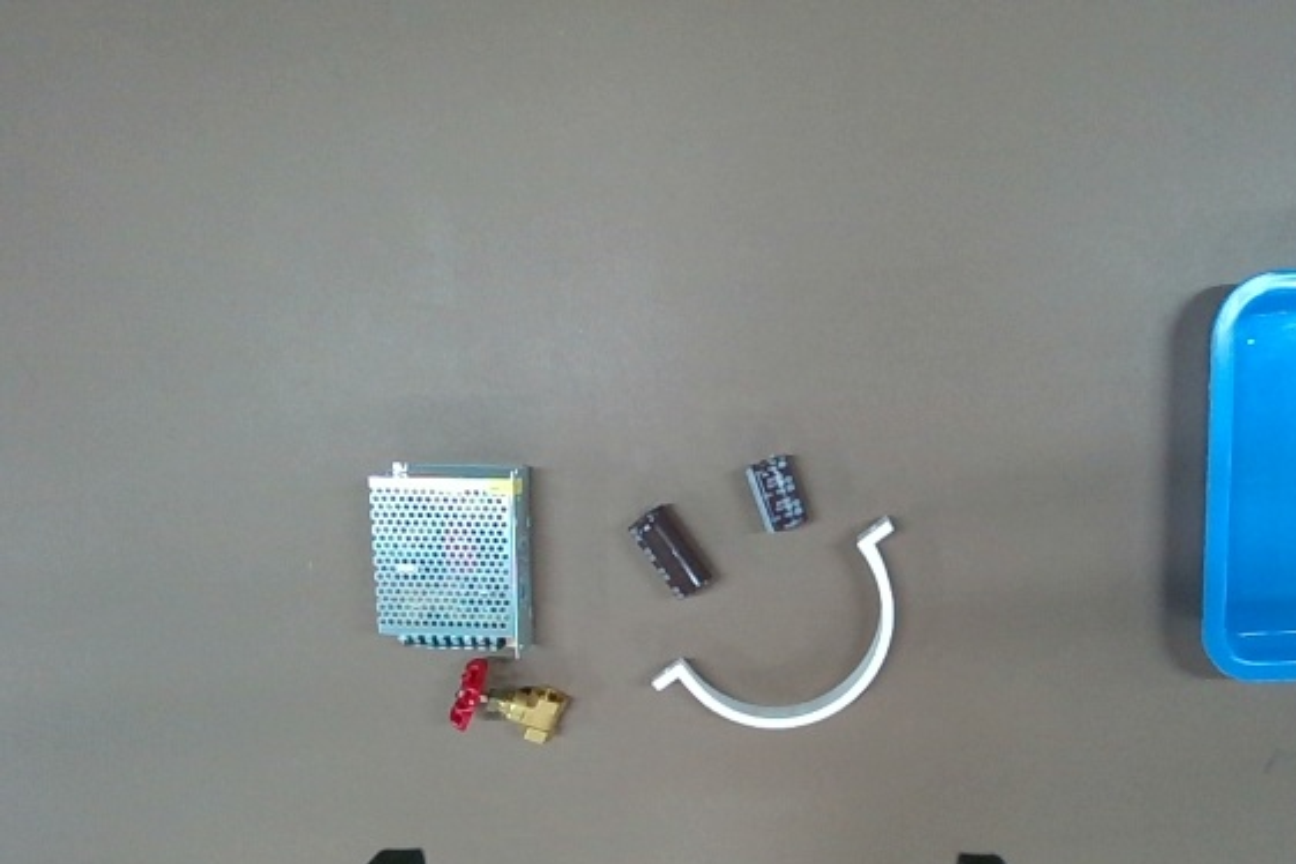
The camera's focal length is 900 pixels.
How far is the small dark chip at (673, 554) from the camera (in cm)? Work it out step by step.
Physical size ≈ 6.3 cm
Edge pixels: (646, 514), (698, 591)
Size in pixels = √((698 - 646)² + (591 - 514)²) = 93 px
Depth = focal length · physical size / size in pixels = 900 · 6.3 / 93 = 61.0 cm
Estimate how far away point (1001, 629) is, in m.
0.63
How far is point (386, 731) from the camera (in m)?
0.67
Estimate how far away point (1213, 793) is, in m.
0.65
